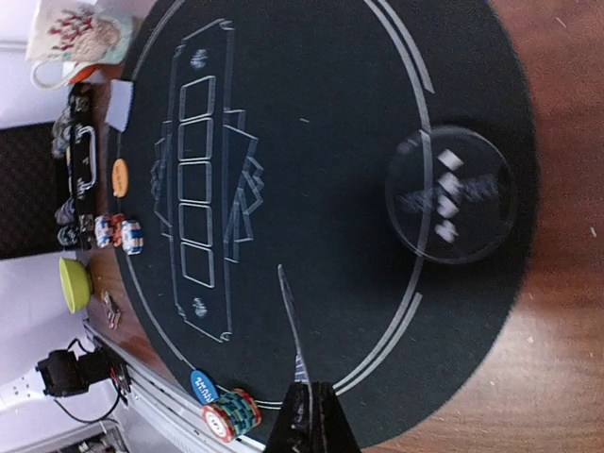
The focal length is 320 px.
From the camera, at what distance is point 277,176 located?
199mm

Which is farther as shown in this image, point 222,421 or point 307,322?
point 222,421

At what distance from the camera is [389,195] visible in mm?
152

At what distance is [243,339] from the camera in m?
0.241

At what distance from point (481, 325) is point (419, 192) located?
7.1 cm

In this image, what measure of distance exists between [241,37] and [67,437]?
1045mm

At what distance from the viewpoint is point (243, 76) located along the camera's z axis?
208mm

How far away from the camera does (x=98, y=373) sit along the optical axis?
48.3 centimetres

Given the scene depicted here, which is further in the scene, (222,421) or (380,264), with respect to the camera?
(222,421)

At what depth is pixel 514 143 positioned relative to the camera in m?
0.116

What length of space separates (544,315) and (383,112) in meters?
0.126

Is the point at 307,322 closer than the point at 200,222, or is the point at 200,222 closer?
the point at 307,322

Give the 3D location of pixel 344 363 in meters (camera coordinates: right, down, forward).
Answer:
(0.023, 0.086, 0.183)

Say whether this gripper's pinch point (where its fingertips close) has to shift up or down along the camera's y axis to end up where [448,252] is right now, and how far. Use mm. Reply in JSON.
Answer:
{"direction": "up", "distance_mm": 41}

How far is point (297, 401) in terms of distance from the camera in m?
0.078

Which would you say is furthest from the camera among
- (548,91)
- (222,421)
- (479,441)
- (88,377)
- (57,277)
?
(57,277)

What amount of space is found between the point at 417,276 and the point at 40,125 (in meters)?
0.801

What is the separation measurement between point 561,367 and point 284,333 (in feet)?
0.563

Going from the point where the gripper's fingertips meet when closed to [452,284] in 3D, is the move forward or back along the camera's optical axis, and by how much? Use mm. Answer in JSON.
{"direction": "forward", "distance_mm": 49}

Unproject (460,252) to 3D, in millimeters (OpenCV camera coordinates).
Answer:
(70, 13, 134)

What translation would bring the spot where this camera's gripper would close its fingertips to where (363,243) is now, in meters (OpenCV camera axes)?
(0.029, -0.044, 0.076)

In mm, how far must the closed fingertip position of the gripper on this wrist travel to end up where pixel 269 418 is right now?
186

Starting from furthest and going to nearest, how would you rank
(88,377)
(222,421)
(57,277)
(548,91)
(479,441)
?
(57,277), (88,377), (222,421), (479,441), (548,91)

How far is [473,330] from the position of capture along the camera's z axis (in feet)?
0.444

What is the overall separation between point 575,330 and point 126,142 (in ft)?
1.451

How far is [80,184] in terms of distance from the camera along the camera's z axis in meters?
0.427

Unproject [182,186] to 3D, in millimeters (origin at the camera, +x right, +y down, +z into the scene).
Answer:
(-110, -33, 268)
